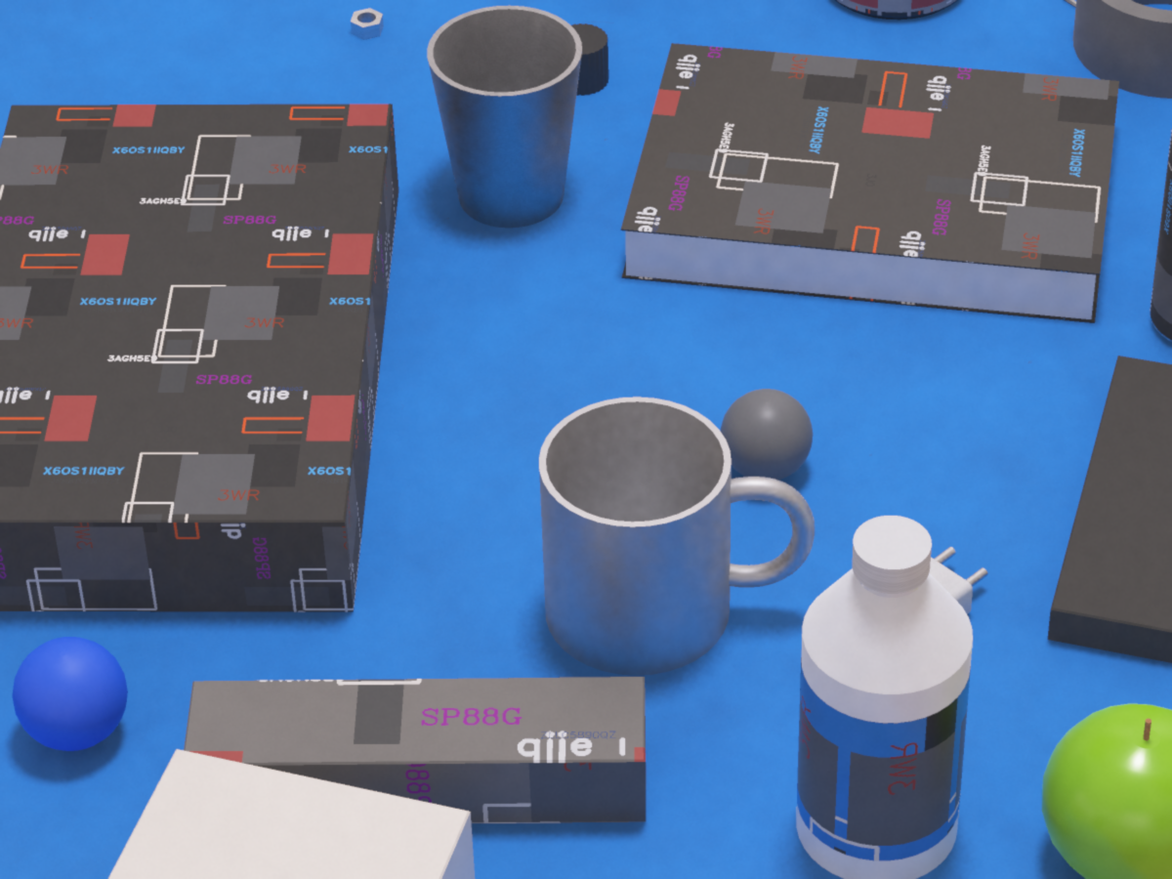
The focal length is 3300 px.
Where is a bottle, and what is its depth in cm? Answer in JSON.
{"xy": [883, 711], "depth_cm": 128.0}
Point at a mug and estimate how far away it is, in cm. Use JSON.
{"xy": [655, 566], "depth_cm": 139.7}
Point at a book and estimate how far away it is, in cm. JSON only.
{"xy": [874, 182], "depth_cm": 164.6}
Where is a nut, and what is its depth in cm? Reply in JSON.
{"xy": [366, 23], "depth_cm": 179.7}
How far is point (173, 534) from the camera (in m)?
1.44
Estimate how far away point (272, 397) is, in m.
1.50
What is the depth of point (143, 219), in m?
1.60
